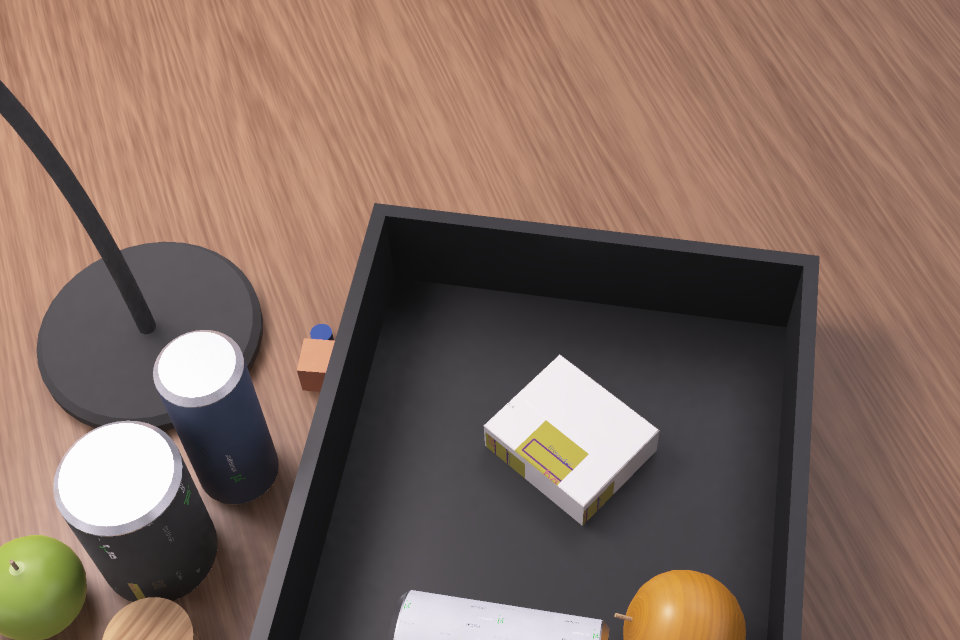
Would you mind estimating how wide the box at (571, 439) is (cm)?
8.9

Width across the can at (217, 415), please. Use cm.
5.2

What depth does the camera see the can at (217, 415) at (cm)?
77.3

